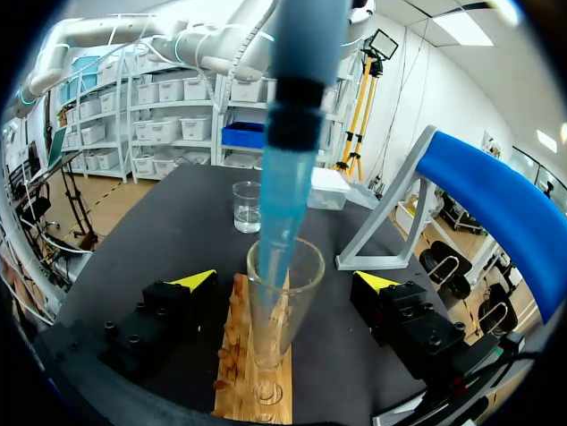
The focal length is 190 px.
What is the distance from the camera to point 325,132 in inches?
80.46

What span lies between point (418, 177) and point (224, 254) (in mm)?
331

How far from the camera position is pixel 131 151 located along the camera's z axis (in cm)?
161.9

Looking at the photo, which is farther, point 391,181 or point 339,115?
point 391,181

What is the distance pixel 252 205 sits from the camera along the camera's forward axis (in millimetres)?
325

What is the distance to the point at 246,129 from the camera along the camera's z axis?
1.984 meters

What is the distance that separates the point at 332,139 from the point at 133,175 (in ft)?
8.193

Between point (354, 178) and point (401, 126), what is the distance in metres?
1.019

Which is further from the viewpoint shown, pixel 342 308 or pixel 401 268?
pixel 401 268

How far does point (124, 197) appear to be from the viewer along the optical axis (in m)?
1.565

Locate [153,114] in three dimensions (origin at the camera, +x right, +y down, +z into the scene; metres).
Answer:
(-1.711, -1.272, 1.777)

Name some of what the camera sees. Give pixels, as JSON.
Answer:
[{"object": "test tube", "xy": [307, 298]}]

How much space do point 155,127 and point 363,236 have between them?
1.981 m

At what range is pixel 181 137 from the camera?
1.713 metres

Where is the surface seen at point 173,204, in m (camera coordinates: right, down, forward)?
(-0.263, -0.019, 0.399)

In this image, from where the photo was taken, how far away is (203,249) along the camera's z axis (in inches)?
12.17

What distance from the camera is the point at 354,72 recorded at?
1.279 meters
